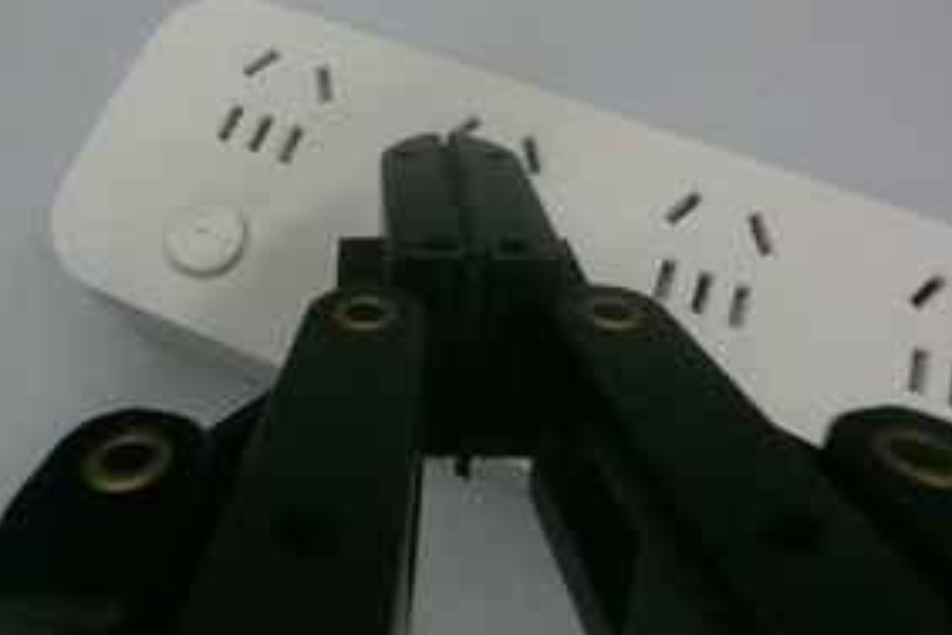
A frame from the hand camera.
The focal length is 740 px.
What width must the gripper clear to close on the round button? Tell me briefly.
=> Maybe 0.6 inches.
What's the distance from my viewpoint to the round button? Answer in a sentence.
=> It's roughly 5.1 inches from the lens.
